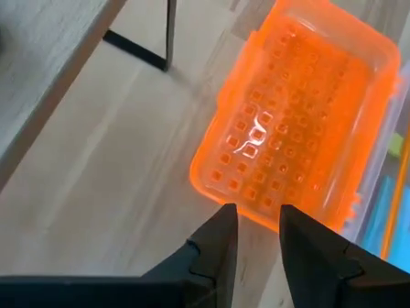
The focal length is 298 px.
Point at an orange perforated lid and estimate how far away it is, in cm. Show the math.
Location: (294, 119)
Edge pixels: (223, 83), (373, 146)
Size in the image = √((373 - 223)² + (146 - 83)²) = 163 px
True size ≈ 14.6 cm
Depth = focal length × true size / size in the image = 298 × 14.6 / 163 = 26.7 cm
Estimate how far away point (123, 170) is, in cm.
24.7
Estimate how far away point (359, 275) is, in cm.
6.0
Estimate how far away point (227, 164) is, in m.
0.263
